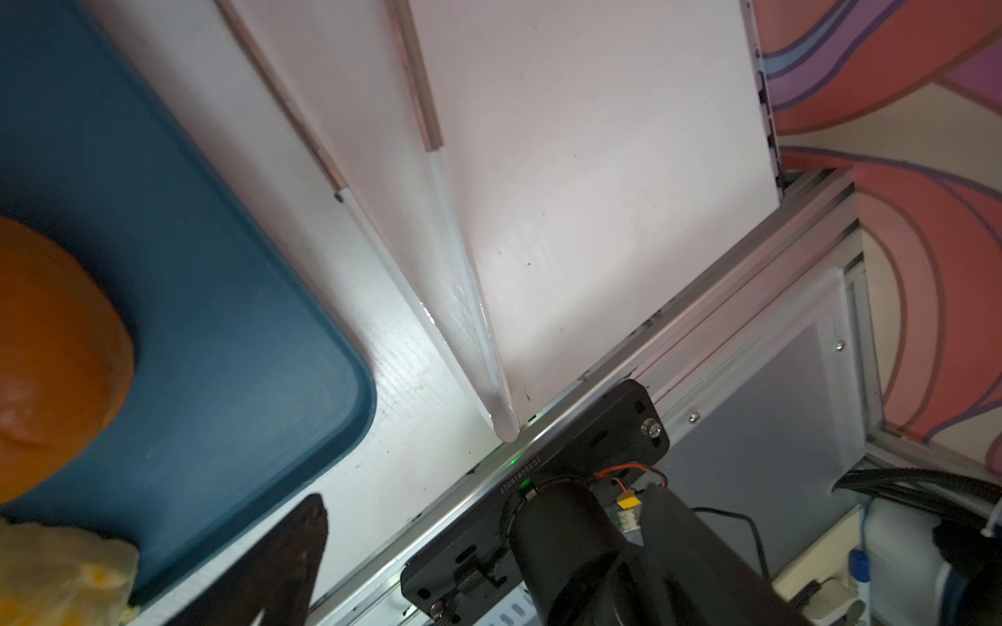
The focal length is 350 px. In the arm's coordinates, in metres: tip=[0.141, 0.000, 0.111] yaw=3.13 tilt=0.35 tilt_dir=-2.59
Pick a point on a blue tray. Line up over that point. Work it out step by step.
Blue tray: at (252, 398)
Where the gripper would land: (429, 356)
Gap right in the picture ≈ -0.086 m
Gap up in the picture ≈ -0.008 m
Picture right, in the arm's axes = (cos(yaw), sin(yaw)) = (cos(3.13), sin(3.13)) = (-1.000, 0.012)
Picture up, in the arm's axes = (-sin(yaw), cos(yaw)) = (-0.012, -1.000)
Move = gap right * picture right + gap up * picture up = -0.086 * (-1.000, 0.012) + (-0.008) * (-0.012, -1.000) = (0.086, 0.007) m
Goal = tip + move = (0.141, 0.000) + (0.086, 0.007) = (0.227, 0.007) m
Length of the move = sqrt(0.086^2 + 0.007^2) = 0.086 m
Lined up before the move (within 0.02 m)? 0.086 >= 0.02, so no
